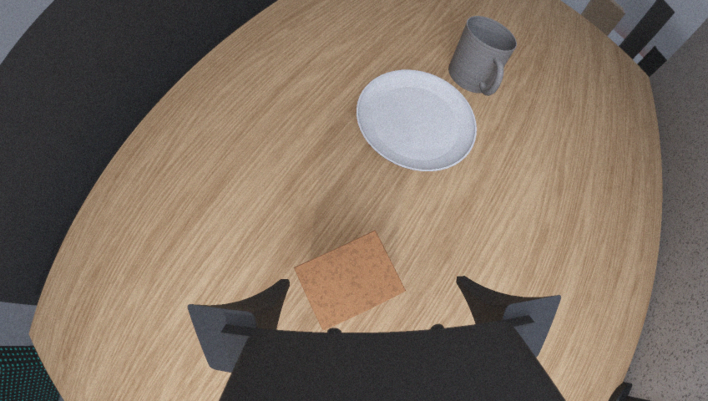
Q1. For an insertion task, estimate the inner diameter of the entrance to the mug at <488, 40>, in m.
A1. 0.07

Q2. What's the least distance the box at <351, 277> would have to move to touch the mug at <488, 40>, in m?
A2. 0.26

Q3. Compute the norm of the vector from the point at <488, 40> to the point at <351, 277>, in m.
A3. 0.40

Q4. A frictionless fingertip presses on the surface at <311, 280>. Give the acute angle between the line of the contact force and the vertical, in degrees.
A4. 0

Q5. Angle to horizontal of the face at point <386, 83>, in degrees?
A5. 30

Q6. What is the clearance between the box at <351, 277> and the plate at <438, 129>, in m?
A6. 0.10

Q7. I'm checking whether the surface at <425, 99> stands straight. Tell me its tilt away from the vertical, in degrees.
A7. 90

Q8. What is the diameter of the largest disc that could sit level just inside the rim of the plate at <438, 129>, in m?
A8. 0.16

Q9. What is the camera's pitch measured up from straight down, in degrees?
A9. 18

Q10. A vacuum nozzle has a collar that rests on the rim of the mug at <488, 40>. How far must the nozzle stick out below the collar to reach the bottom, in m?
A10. 0.09

